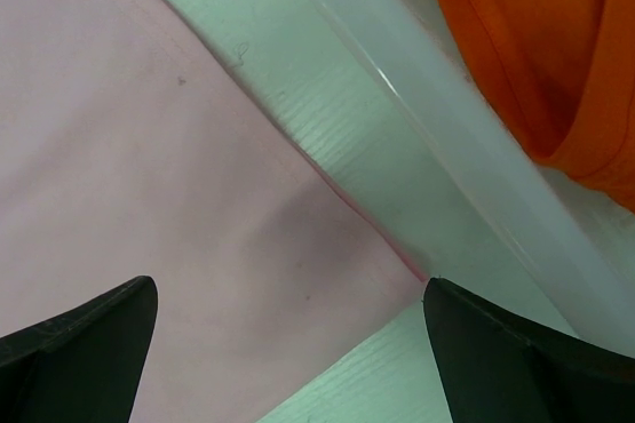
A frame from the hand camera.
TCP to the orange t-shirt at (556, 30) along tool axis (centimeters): 7.6
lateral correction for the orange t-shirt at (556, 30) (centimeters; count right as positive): 10.0
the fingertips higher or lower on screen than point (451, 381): higher
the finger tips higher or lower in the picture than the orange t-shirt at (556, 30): lower
